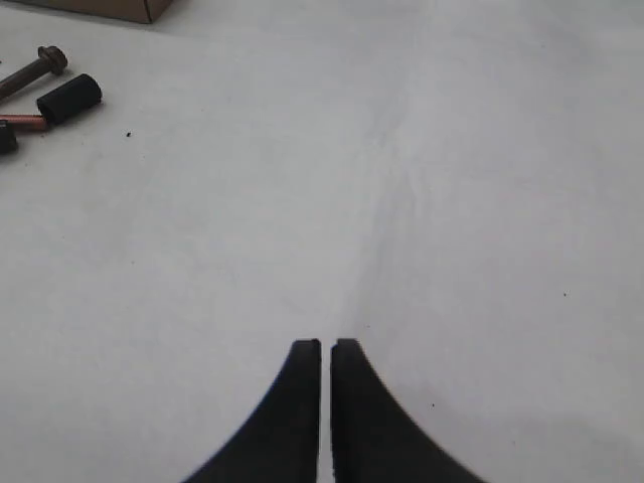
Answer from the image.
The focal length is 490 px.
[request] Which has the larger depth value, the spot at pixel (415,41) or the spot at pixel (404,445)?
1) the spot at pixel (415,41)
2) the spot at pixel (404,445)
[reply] 1
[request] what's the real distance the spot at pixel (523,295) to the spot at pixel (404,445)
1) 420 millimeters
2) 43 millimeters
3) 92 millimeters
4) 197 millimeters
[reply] 4
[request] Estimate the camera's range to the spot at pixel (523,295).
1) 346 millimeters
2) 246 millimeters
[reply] 2
